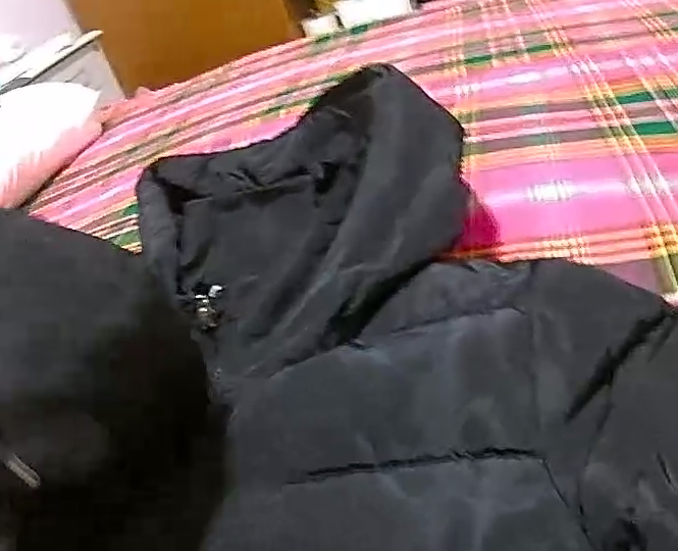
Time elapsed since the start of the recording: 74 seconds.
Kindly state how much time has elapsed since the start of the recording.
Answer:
74 seconds
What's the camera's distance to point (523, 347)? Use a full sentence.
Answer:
In camera coordinates, point (523, 347) has a depth of 25.0 cm.
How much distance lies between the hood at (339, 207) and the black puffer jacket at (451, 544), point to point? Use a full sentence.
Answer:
From the hood at (339, 207) to the black puffer jacket at (451, 544) it is 20.1 cm.
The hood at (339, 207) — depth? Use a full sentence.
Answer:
The distance from the camera to the hood at (339, 207) is 34.5 cm.
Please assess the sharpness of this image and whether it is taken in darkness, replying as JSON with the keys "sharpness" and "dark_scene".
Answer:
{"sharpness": "somewhat blurry", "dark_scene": false}
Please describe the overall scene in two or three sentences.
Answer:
A black padded jacket with a hood lies on a surface covered by a multicoloured plaid cloth, in which pink is prominent. A dark object fills the lower left of the view, and a pale pillow-like item is visible at the left edge. A brown surface and some white items appear in the background.
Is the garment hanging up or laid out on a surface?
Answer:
The garment is laid out on a surface.
